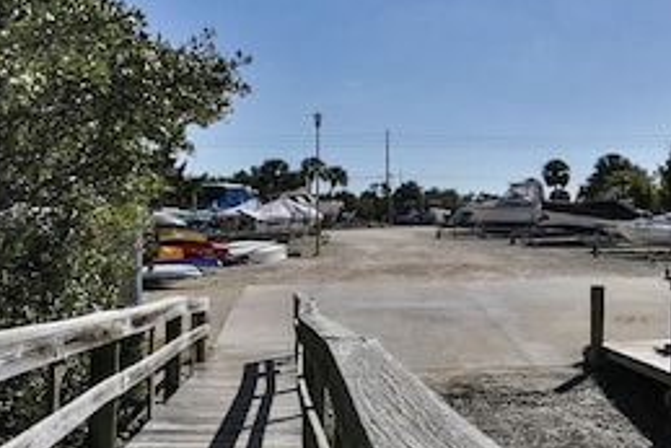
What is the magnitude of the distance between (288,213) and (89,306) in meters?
33.4

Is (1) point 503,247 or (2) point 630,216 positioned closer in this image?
(1) point 503,247

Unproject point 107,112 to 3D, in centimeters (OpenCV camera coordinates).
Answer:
(-157, -79, 661)

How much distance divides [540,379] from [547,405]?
0.99 m

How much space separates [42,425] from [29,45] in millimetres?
3168

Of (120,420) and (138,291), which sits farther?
(138,291)

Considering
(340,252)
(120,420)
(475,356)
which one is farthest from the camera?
(340,252)

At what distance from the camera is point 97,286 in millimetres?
7430

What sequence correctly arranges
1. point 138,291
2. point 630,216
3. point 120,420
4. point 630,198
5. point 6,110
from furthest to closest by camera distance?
point 630,198 > point 630,216 > point 138,291 > point 120,420 > point 6,110

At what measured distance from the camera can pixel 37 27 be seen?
6178 millimetres

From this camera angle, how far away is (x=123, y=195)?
23.2ft

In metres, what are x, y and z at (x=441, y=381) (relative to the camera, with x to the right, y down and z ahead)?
(1.23, 1.79, 10.10)

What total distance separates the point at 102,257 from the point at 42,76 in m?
2.05

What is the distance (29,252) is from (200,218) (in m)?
30.8

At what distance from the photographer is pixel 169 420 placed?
7096 millimetres

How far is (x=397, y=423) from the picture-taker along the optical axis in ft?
5.97

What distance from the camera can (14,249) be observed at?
5.87 meters

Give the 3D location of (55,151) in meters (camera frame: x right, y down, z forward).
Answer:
(-1.83, -0.49, 6.31)

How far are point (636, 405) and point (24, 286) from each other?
19.8 feet

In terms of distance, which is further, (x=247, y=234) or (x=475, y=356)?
(x=247, y=234)

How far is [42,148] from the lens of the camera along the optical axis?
620 cm

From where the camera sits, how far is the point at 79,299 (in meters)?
6.95

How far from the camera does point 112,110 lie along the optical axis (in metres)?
6.63
